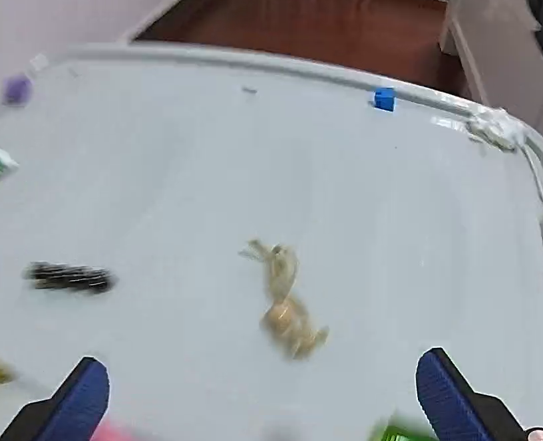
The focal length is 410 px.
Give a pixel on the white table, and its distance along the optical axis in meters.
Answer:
(193,160), 0.340 meters

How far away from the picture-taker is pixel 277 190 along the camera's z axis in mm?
316

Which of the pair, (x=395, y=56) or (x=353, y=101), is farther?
(x=395, y=56)

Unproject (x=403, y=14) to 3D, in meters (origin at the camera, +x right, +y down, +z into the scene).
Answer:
(0.566, -0.893, 1.540)

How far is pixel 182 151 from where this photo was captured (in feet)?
1.142

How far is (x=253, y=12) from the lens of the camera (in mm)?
1503

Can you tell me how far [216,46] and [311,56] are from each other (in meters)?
0.321

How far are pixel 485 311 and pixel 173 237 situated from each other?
0.224m

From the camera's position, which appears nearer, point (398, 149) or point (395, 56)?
point (398, 149)

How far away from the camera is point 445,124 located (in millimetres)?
380

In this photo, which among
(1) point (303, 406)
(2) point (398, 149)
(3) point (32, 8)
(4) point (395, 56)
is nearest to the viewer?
(1) point (303, 406)

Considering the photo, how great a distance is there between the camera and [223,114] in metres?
0.382

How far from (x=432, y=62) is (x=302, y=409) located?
52.95 inches

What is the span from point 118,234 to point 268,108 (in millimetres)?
191

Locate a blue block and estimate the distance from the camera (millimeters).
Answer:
(384,98), 383 millimeters

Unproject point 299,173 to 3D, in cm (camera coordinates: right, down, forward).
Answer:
(2.3, -3.8, 33.0)

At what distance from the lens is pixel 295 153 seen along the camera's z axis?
34.6 cm

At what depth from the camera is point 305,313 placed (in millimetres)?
246

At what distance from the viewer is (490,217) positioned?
0.989 ft
